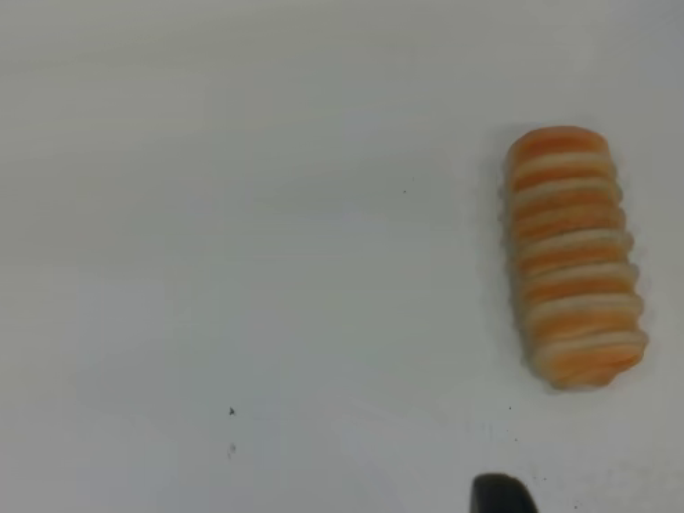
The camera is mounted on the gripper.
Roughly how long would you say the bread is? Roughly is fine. 0.15 meters.
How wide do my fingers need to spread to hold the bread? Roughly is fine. 0.06 meters.
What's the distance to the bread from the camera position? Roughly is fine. 0.45 meters.
